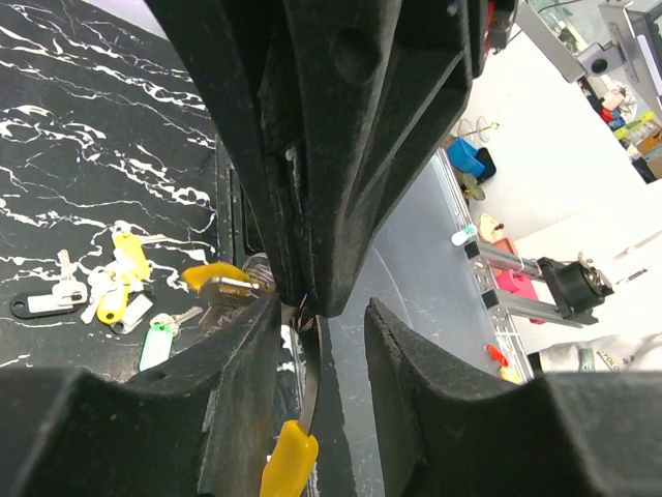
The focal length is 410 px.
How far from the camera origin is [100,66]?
1.569 ft

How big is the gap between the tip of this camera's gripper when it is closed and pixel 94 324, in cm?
26.9

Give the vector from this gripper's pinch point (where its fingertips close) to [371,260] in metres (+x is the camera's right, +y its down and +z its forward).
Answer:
(0.075, -0.005, 0.463)

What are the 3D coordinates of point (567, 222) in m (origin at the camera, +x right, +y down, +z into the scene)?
(1.280, -0.154, 2.110)

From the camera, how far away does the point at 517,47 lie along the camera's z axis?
2426 millimetres

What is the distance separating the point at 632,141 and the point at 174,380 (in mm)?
2740

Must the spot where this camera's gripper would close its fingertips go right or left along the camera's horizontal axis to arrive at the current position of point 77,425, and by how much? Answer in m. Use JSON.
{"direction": "left", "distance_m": 0.019}

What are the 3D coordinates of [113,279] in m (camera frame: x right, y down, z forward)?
(-0.185, 0.024, 0.355)

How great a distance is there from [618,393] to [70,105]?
519 mm

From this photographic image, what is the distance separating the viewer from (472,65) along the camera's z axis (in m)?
0.111

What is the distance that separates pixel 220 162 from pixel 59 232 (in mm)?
217

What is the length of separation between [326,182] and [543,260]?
1.005 metres

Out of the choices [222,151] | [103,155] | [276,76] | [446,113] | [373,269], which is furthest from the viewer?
[373,269]

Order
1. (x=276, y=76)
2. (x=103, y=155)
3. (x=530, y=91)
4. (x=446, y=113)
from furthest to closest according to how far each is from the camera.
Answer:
1. (x=530, y=91)
2. (x=103, y=155)
3. (x=446, y=113)
4. (x=276, y=76)

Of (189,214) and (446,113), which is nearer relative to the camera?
(446,113)

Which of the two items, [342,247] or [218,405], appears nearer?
[218,405]

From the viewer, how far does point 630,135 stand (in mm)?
2151

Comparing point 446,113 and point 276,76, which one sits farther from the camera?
point 446,113

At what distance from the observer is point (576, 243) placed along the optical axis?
2044 millimetres

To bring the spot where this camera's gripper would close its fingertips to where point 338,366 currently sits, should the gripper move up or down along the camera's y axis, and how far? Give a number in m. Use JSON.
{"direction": "down", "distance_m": 0.114}

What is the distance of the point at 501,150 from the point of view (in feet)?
8.164

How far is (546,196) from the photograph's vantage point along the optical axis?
2247mm

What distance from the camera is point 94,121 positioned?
0.435 metres

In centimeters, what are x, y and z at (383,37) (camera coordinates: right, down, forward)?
(1.0, -3.4, 6.4)

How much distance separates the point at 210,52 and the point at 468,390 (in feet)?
0.253

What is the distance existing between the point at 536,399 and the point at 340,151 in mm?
59

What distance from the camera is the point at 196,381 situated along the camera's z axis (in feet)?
0.230
